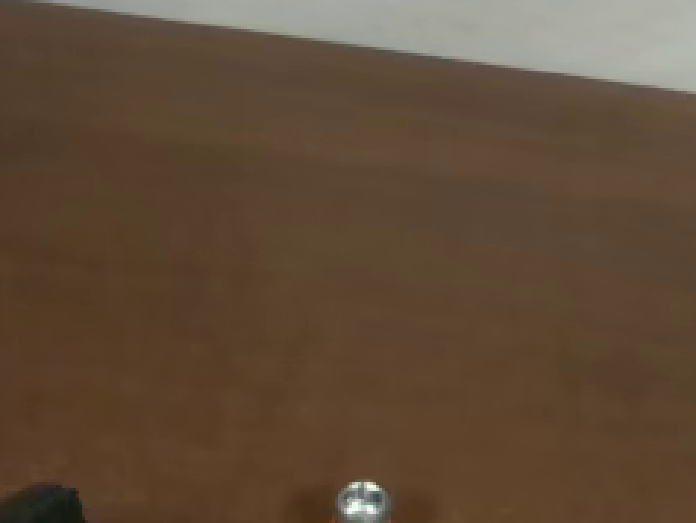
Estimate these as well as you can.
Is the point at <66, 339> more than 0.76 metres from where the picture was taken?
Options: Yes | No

No

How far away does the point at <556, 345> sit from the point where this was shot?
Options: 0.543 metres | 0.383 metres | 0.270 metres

0.383 metres

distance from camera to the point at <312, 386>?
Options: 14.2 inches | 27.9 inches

14.2 inches

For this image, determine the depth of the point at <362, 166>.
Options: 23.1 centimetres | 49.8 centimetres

49.8 centimetres

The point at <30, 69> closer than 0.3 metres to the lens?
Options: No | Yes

No

